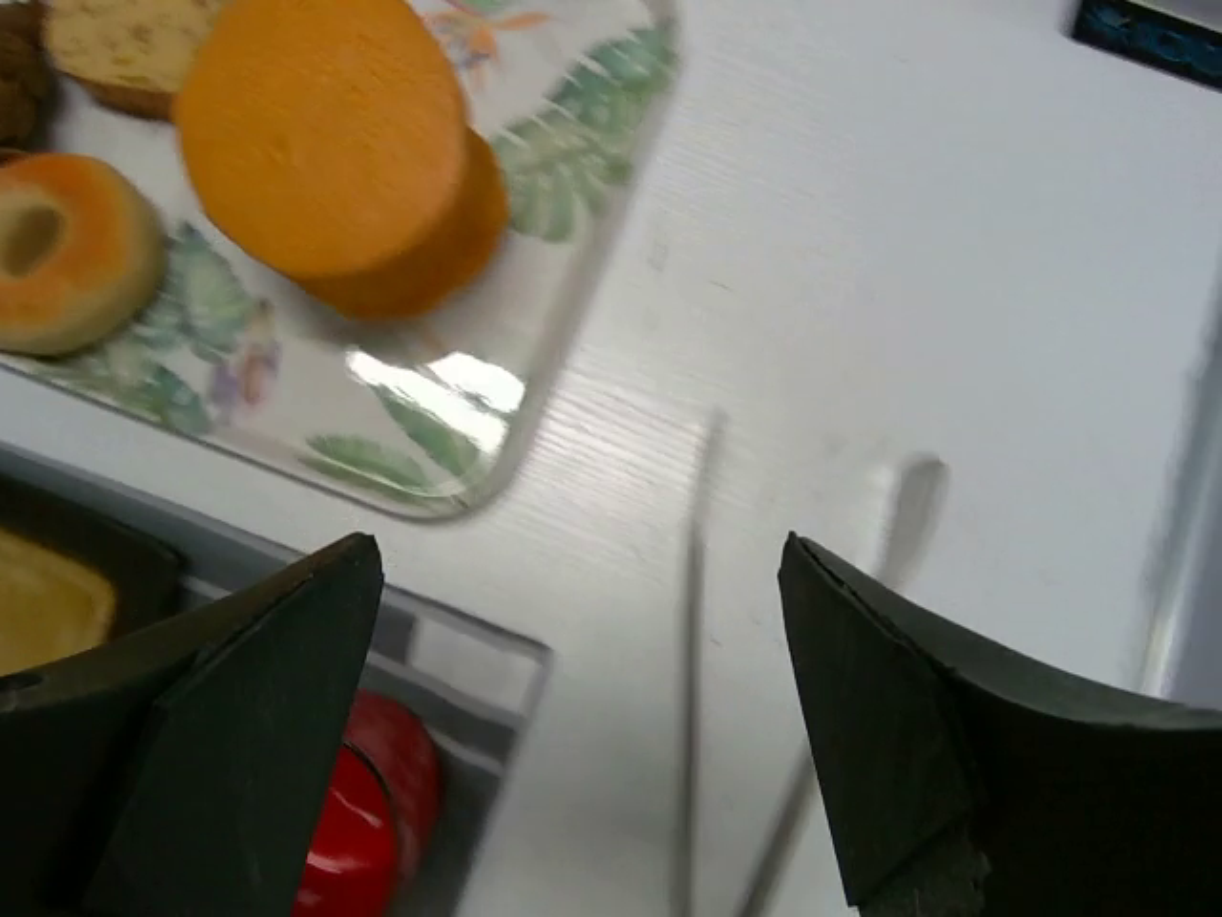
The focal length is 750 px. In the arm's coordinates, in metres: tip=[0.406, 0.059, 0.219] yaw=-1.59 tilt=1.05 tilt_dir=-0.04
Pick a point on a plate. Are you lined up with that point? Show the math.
Plate: at (409, 419)
Going straight down, the gripper lands at: (585, 577)
Error right in the picture ≈ -0.084 m
Error up in the picture ≈ 0.073 m
Picture right, in the arm's axes = (cos(yaw), sin(yaw)) = (cos(-1.59), sin(-1.59)) = (-0.019, -1.000)
Picture up, in the arm's axes = (-sin(yaw), cos(yaw)) = (1.000, -0.019)
Move = error right * picture right + error up * picture up = -0.084 * (-0.019, -1.000) + 0.073 * (1.000, -0.019) = (0.075, 0.083) m
Target = tip + move = (0.406, 0.059) + (0.075, 0.083) = (0.481, 0.142) m
Length of the move = sqrt(0.075^2 + 0.083^2) = 0.112 m
Lined up (within 0.02 m)? 0.112 >= 0.02, so no
